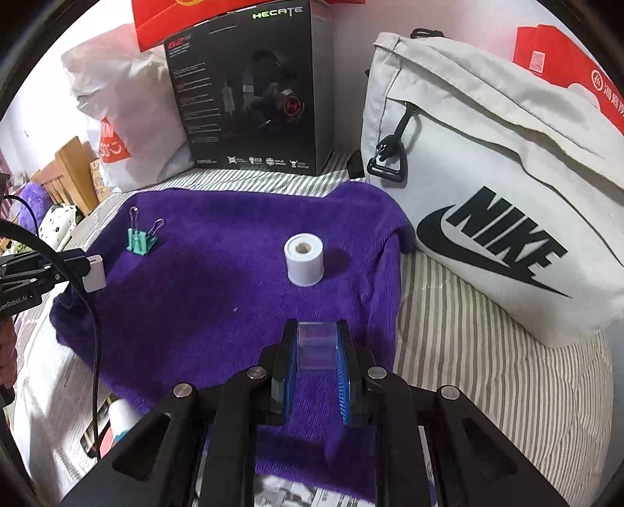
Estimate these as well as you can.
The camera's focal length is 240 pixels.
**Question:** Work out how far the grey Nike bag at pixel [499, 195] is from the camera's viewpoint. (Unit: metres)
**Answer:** 0.124 metres

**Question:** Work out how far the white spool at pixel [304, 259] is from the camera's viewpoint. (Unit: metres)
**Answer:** 0.173 metres

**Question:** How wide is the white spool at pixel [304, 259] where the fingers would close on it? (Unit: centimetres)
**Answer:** 2.8 centimetres

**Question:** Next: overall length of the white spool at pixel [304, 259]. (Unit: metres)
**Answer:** 0.042 metres

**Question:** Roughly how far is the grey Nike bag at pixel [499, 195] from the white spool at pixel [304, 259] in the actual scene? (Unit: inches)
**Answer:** 5.9 inches

